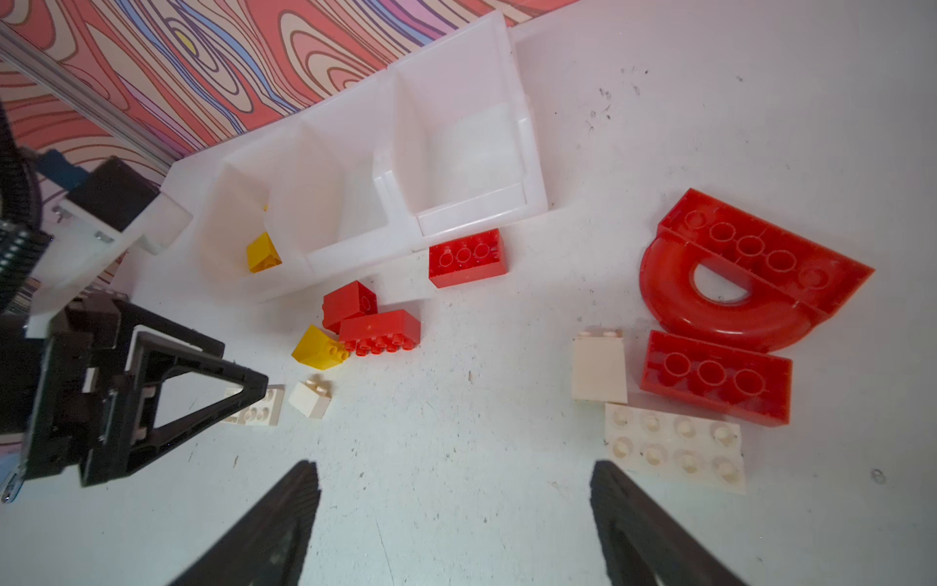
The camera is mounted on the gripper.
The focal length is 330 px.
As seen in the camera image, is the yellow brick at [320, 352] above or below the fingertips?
above

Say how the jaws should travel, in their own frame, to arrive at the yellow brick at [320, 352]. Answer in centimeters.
11.0 cm left, 8.7 cm down and 17.4 cm forward

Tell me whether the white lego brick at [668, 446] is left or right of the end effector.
right

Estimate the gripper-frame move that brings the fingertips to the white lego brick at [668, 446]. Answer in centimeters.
12.1 cm right, 6.3 cm down and 6.1 cm forward

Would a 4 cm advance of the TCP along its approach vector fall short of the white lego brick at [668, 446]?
yes

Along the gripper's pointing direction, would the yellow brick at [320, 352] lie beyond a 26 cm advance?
no

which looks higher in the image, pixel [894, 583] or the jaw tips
the jaw tips

